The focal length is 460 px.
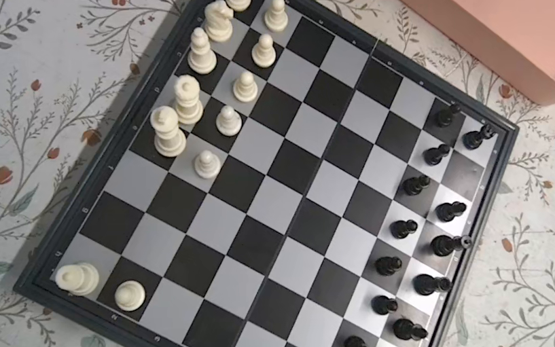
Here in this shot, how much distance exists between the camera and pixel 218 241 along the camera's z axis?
289 millimetres

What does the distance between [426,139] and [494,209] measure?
0.259ft

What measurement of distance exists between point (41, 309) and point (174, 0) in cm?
21.3

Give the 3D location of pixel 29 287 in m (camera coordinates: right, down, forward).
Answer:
(-0.138, 0.061, 0.271)

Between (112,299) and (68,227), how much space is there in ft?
0.155

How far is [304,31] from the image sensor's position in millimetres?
329

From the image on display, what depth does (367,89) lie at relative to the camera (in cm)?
32.5

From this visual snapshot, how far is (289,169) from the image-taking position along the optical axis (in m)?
0.305

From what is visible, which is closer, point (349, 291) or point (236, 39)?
point (349, 291)

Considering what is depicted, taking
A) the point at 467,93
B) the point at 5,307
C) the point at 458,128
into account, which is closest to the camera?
the point at 5,307

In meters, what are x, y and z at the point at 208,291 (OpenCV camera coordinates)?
(-0.041, 0.068, 0.282)

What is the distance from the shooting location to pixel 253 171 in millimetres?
302

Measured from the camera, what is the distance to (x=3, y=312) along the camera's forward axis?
0.941 feet

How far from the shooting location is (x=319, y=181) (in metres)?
0.305

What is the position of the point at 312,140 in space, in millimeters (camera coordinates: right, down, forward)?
(25, -20, 311)

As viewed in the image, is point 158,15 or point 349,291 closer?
point 349,291

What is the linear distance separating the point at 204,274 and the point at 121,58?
15.2cm

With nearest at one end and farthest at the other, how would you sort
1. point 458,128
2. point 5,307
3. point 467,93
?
point 5,307
point 458,128
point 467,93

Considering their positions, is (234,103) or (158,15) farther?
(158,15)

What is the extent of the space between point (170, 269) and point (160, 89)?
0.108m

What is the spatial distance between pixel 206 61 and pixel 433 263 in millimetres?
196

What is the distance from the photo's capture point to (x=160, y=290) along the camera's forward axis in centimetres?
28.0

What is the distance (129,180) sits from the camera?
0.961ft
